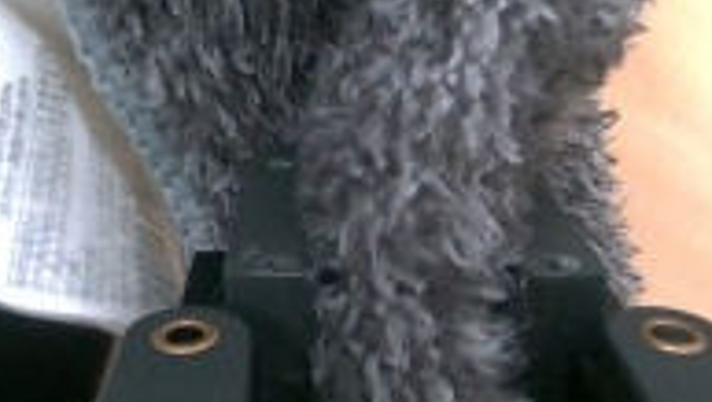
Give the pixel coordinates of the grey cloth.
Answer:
[403, 178]

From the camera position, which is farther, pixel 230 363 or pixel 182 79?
pixel 182 79

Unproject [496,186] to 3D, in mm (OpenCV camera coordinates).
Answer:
(14, -2, 80)

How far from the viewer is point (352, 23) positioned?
0.286 ft

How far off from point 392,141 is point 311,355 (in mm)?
22

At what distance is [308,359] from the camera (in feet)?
0.255

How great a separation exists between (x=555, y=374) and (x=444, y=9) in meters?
0.037

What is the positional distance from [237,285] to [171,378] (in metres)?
0.013

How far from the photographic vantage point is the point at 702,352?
72 mm

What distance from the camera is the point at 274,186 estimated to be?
3.55 inches

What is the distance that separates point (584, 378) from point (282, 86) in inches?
1.81

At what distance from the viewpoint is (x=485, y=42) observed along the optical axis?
0.260ft

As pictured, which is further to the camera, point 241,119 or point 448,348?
point 241,119

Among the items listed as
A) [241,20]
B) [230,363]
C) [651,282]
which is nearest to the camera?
[230,363]

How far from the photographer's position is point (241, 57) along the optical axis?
0.308ft

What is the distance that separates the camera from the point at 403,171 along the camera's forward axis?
79 millimetres

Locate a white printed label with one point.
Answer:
(20, 193)

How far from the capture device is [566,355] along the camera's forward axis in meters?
0.079

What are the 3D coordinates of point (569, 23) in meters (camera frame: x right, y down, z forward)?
(0.021, -0.018, 0.081)
